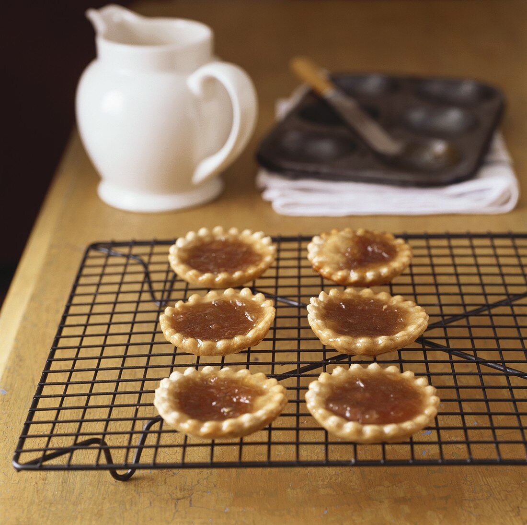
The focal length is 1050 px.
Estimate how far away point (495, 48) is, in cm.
111.9
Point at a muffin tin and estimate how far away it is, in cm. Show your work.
Position in the image: (400, 116)
Endpoints: (258, 149), (501, 114)
Apparent size = √((501 − 258)² + (149 − 114)²) = 246 px
Physical size ≈ 20.7 cm
Depth = focal length × physical size ÷ apparent size = 1050 × 20.7 ÷ 246 = 88.4 cm
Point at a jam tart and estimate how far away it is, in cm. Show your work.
Position in the image: (219, 402)
Endpoints: (154, 402), (286, 402)
Apparent size = 286 − 154 = 132 px
Physical size ≈ 7.0 cm
Depth = focal length × physical size ÷ apparent size = 1050 × 7.0 ÷ 132 = 55.7 cm
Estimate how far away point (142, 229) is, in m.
0.795
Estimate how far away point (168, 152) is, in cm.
77.5
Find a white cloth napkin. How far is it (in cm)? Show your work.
Position in the image: (389, 196)
Endpoints: (260, 188), (517, 190)
Apparent size = √((517 − 260)² + (190 − 188)²) = 257 px
Physical size ≈ 19.9 cm
Depth = focal length × physical size ÷ apparent size = 1050 × 19.9 ÷ 257 = 81.3 cm
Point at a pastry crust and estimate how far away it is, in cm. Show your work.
Position in the image: (369, 429)
Endpoints: (305, 402), (436, 411)
Apparent size = √((436 − 305)² + (411 − 402)²) = 131 px
Physical size ≈ 6.8 cm
Depth = focal length × physical size ÷ apparent size = 1050 × 6.8 ÷ 131 = 54.5 cm
